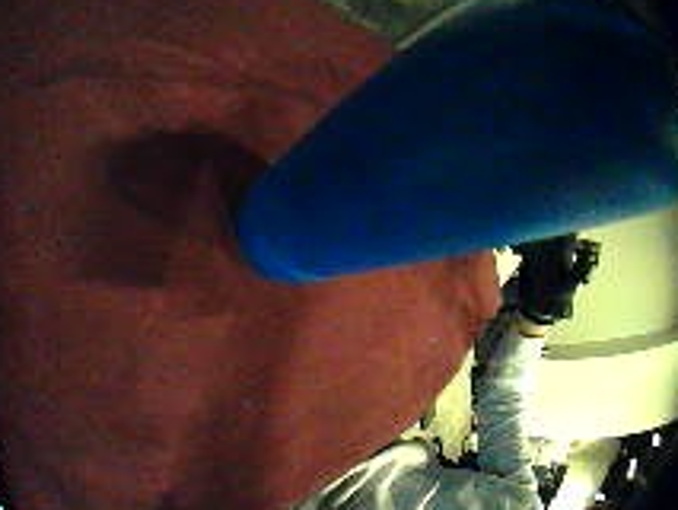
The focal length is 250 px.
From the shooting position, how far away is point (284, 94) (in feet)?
0.806

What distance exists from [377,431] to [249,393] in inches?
7.35

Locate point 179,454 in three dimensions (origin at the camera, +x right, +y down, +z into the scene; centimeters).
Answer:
(-12.3, 15.7, 13.3)

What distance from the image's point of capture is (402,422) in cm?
30.2

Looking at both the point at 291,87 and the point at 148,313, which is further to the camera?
the point at 291,87

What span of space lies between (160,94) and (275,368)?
10.53 inches

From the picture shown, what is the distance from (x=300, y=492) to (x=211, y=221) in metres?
0.289

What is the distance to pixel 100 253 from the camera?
126 millimetres

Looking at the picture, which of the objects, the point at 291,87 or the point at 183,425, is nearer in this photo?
the point at 183,425

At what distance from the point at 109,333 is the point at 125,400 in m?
0.051

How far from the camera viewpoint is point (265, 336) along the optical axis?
0.654 ft

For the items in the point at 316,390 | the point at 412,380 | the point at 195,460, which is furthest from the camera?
the point at 412,380

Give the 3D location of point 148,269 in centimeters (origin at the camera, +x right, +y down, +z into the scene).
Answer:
(-13.7, 0.9, 14.8)

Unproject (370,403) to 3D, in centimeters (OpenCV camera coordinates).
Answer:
(4.1, 17.7, 26.7)

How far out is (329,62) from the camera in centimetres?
30.1

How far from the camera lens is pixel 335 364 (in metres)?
0.242

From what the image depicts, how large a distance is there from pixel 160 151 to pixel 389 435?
410 mm

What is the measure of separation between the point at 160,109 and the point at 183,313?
0.174 meters

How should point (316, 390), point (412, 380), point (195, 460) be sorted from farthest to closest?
point (412, 380) → point (316, 390) → point (195, 460)

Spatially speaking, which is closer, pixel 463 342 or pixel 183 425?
pixel 183 425

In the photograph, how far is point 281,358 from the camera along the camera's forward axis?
0.205 metres

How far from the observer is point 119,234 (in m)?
0.137

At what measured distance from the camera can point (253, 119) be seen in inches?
8.57
